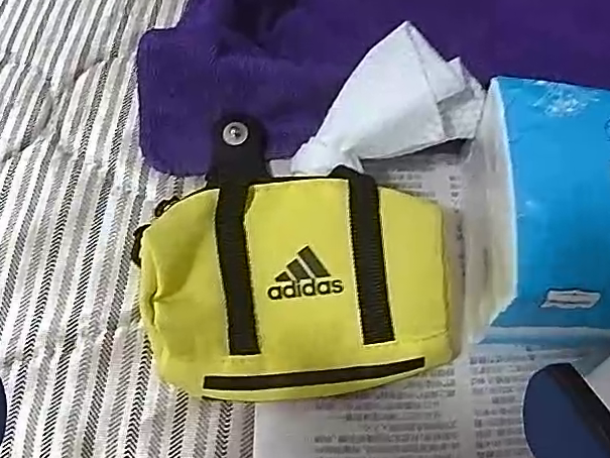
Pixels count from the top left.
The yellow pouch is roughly 104 millimeters across.
